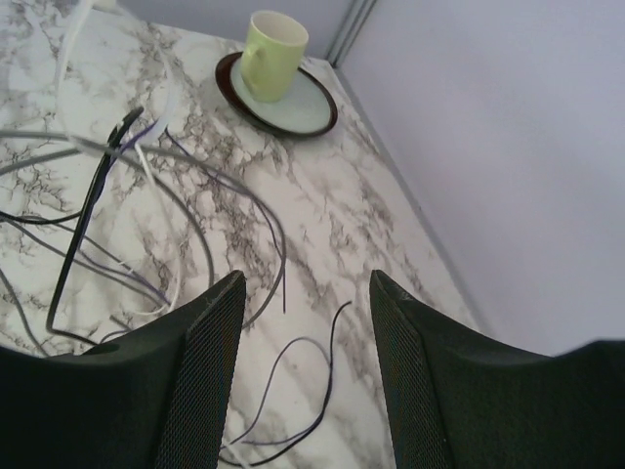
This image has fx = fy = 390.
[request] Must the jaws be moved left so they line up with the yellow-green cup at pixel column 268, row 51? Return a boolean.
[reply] True
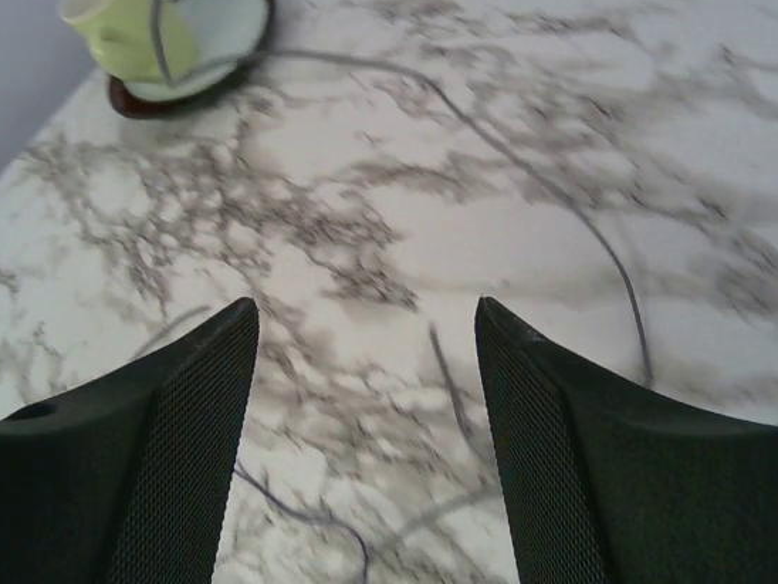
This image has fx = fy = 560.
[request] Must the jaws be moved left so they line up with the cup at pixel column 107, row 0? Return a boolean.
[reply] True
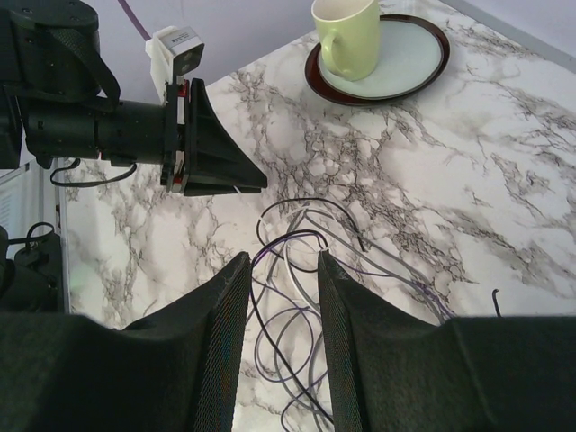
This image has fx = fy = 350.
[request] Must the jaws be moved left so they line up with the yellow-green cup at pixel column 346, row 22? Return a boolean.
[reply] False
